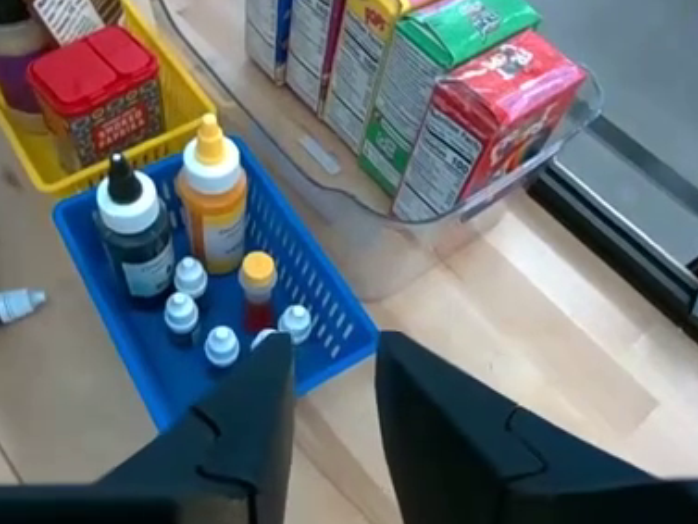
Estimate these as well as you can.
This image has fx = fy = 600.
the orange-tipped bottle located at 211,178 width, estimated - 3 centimetres
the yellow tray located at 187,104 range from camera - 38 centimetres
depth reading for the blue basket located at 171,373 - 34 centimetres
